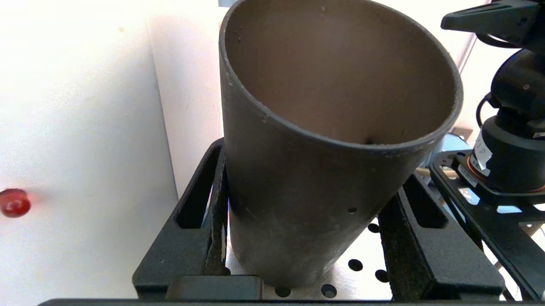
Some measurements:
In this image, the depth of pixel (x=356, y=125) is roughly 161mm.
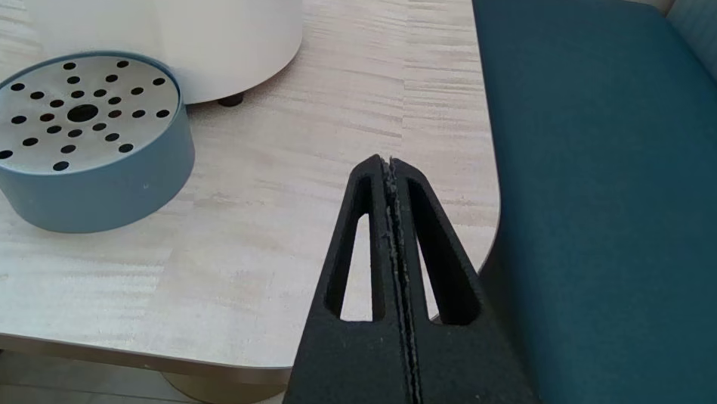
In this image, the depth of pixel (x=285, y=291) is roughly 260mm.
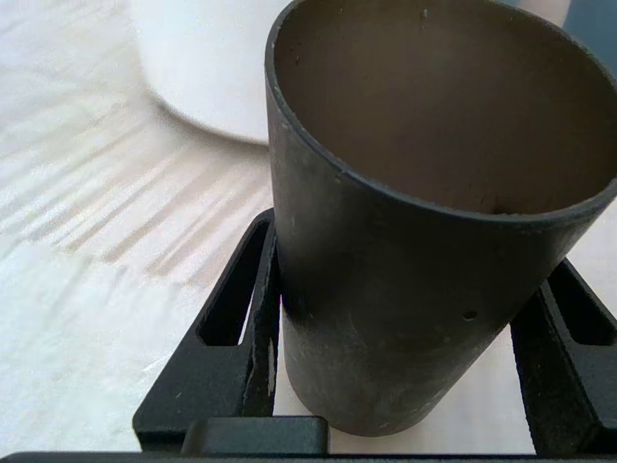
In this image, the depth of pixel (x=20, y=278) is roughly 218mm.
